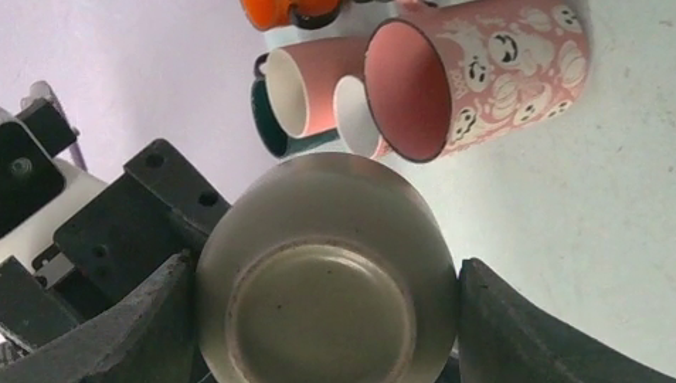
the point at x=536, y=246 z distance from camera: 47.8 cm
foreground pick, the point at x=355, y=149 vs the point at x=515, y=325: The point at x=515, y=325
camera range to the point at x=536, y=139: 44.3 cm
